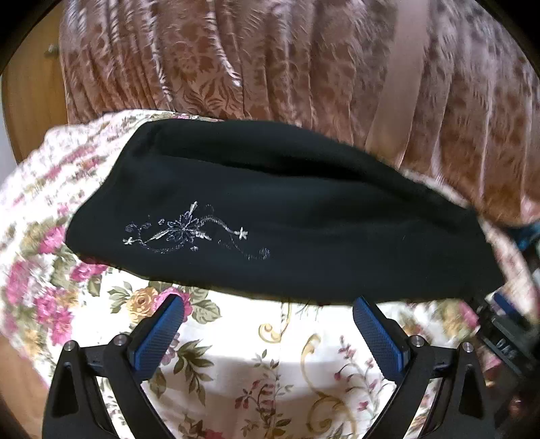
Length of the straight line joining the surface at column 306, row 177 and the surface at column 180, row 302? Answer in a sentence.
Measured in 3D, the distance from the surface at column 306, row 177 to the surface at column 180, row 302 is 9.3 in.

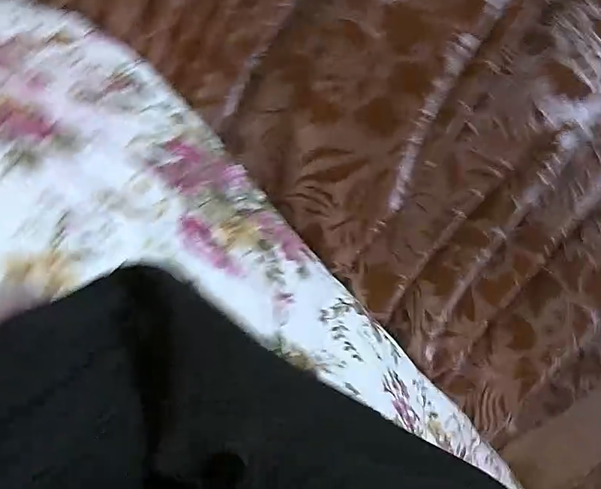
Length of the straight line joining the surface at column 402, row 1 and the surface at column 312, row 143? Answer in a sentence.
Measured in 3D, the distance from the surface at column 402, row 1 to the surface at column 312, row 143 is 7.9 in.

